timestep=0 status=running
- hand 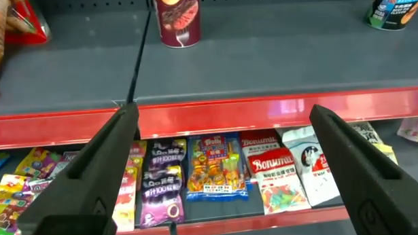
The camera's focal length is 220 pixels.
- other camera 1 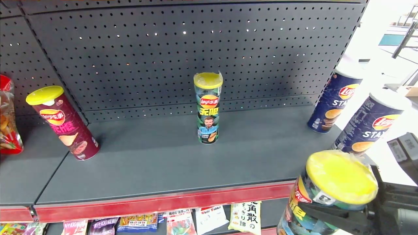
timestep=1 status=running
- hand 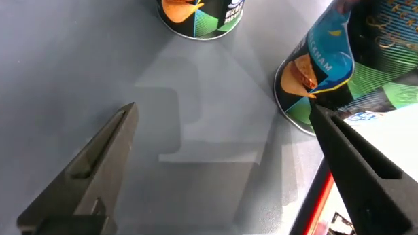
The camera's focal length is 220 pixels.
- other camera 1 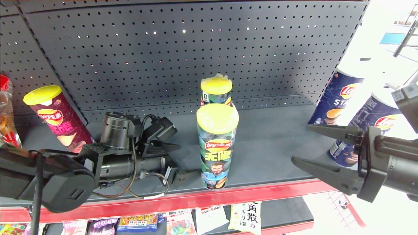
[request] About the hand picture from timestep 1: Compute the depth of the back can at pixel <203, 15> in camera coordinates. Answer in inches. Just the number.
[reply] 5.7
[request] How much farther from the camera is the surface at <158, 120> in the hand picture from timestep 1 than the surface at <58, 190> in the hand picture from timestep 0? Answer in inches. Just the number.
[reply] 3.0
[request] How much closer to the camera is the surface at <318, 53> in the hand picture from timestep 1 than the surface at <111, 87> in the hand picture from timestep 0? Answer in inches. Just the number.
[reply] 6.6
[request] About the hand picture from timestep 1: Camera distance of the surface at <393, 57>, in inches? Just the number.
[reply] 3.3
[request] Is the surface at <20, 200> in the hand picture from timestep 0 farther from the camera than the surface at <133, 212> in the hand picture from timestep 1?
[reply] yes
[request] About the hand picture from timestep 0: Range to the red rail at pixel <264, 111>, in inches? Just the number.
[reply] 10.5
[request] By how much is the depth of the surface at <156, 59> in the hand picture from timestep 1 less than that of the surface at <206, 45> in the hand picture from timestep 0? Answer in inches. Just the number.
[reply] 7.4
